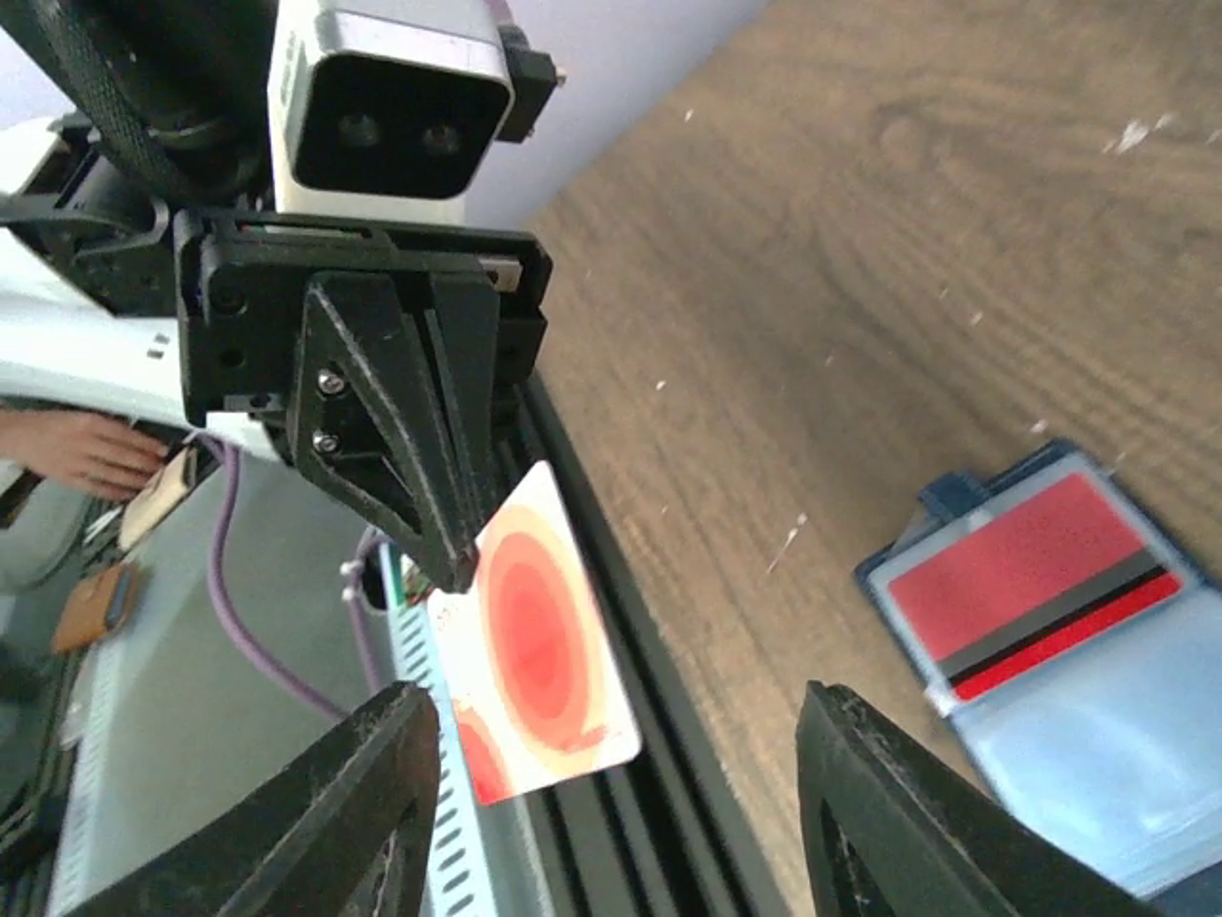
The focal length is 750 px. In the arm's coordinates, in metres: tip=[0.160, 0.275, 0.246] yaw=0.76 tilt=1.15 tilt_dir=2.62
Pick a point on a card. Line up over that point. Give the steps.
Card: pixel (531, 677)
Where the gripper would land: (981, 896)
Offset right in the image ≈ -0.042 m
Offset up in the image ≈ 0.024 m
Image right, in the arm's axes = (cos(yaw), sin(yaw)) = (cos(0.76), sin(0.76)) = (0.725, 0.689)
Image up, in the arm's axes = (-sin(yaw), cos(yaw)) = (-0.689, 0.725)
Move = offset right · image right + offset up · image up = -0.042 · (0.725, 0.689) + 0.024 · (-0.689, 0.725) = (-0.047, -0.012) m
Target = tip + move = (0.160, 0.275) + (-0.047, -0.012) = (0.113, 0.263) m
Length of the move = √((-0.047)² + (-0.012)²) = 0.049 m
Already lined up (within 0.02 m)? 0.049 ≥ 0.02, so no
